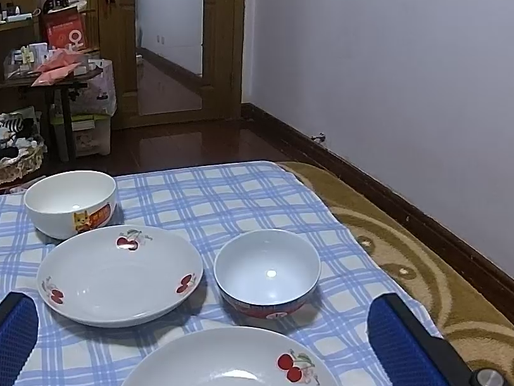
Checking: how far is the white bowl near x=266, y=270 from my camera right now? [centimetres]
44.4 centimetres
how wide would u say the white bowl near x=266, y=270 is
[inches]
4.4 inches
